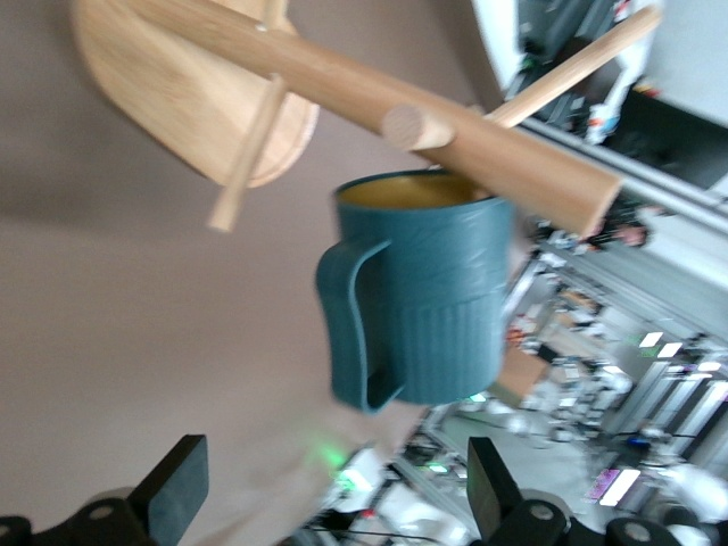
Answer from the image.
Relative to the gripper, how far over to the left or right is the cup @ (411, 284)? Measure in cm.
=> That's 2.8 cm to the right.
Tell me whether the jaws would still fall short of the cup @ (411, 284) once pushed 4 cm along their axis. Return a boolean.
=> false
